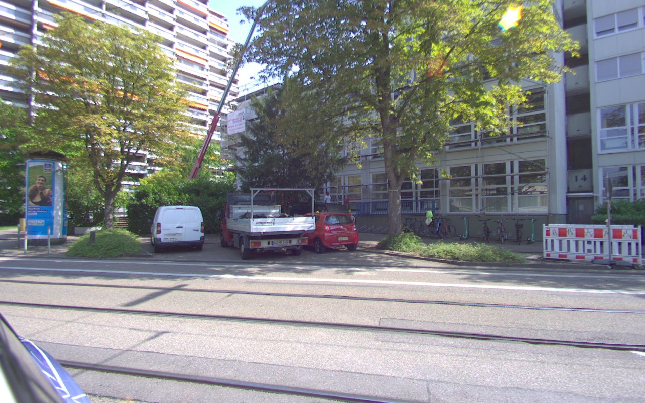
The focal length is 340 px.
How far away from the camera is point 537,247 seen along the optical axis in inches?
539

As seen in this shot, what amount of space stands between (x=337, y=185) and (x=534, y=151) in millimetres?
14121

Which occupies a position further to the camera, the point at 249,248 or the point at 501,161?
the point at 501,161

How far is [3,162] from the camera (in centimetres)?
2966

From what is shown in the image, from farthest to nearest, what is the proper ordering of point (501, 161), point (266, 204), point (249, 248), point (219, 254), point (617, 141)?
point (617, 141), point (501, 161), point (266, 204), point (219, 254), point (249, 248)

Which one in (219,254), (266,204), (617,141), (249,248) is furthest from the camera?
(617,141)

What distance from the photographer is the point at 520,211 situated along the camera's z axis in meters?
18.0

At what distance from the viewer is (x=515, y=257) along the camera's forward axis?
9.03m

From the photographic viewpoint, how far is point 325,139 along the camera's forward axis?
50.2ft

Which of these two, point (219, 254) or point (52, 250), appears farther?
point (52, 250)

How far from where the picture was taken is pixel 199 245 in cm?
1342

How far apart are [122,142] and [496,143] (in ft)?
63.3

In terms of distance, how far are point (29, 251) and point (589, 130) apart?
31219mm

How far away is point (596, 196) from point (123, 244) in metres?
26.4

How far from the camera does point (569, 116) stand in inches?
903

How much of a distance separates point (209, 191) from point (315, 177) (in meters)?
8.66

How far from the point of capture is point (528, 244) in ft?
49.5

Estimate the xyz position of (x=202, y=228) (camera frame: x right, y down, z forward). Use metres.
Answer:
(-4.39, 1.06, 12.79)

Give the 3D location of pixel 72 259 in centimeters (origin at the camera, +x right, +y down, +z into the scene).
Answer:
(-778, 184, 1065)

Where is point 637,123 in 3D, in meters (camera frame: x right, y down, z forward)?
(19.28, -4.54, 20.23)

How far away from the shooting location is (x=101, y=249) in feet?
38.8

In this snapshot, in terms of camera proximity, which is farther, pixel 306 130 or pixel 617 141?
pixel 617 141

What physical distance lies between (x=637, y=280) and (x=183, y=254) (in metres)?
12.1
